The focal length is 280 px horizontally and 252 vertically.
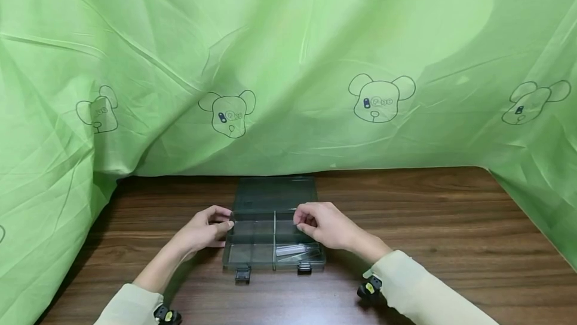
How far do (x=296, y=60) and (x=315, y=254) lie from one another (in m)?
0.409

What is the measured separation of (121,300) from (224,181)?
376mm

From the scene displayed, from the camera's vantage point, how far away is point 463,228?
61.7cm

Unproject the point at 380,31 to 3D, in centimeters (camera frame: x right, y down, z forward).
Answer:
(14.7, -23.4, 44.4)

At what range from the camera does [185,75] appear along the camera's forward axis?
459mm

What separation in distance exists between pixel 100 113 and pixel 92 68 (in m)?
0.103

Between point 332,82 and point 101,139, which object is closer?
point 332,82

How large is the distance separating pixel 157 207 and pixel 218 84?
38.4 centimetres

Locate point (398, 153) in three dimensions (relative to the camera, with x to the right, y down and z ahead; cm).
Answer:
(26.3, -2.5, 66.7)

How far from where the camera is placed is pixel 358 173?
0.779 meters

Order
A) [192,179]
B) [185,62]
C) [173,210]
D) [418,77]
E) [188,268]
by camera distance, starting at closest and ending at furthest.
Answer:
[185,62], [418,77], [188,268], [173,210], [192,179]

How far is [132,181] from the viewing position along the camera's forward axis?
754 millimetres

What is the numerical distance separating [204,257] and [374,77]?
515mm

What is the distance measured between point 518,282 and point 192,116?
718 mm

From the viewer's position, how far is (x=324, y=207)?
51.7cm

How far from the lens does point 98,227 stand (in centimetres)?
63.7

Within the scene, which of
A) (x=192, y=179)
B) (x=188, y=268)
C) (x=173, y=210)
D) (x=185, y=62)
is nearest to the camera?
(x=185, y=62)

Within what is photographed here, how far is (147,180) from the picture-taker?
0.754 m

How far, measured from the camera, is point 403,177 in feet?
2.459

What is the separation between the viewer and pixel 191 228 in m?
0.507

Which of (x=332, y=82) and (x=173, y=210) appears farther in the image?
(x=173, y=210)

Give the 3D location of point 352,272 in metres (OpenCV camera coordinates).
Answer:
(0.124, 0.235, 0.546)

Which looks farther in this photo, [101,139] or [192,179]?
[192,179]
